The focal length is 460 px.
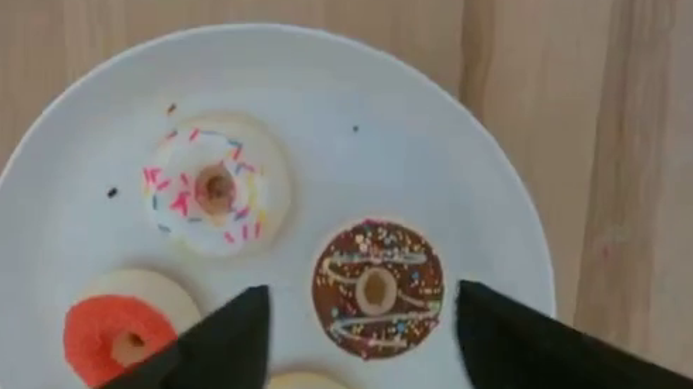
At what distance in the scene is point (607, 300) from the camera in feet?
0.56

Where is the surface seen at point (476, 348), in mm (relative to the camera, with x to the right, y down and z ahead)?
(26, 32, 93)

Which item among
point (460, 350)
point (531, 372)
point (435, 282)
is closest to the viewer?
point (531, 372)

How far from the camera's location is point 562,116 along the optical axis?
15.9 centimetres

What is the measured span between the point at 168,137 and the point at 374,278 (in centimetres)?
8.1

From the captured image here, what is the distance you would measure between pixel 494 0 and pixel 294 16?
6.5 centimetres

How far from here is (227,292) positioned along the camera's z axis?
16.6cm

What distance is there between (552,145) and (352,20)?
80 mm

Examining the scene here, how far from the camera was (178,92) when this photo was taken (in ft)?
0.49

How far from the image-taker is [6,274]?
0.490 feet

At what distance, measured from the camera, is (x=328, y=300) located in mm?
151

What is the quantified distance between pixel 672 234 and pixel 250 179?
0.15 m

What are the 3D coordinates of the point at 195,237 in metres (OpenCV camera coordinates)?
(-0.049, 0.014, 0.143)

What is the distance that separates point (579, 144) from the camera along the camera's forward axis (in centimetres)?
16.1

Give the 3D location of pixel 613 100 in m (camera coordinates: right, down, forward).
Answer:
(0.088, -0.031, 0.159)

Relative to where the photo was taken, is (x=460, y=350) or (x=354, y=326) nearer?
(x=460, y=350)

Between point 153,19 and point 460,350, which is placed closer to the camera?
point 460,350

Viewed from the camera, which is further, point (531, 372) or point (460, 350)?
point (460, 350)

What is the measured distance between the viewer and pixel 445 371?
168 mm

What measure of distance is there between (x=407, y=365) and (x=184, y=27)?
0.474 ft

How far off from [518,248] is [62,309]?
0.538ft

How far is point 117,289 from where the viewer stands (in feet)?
0.48

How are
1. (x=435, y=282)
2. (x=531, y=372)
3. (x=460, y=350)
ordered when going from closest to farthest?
(x=531, y=372), (x=460, y=350), (x=435, y=282)
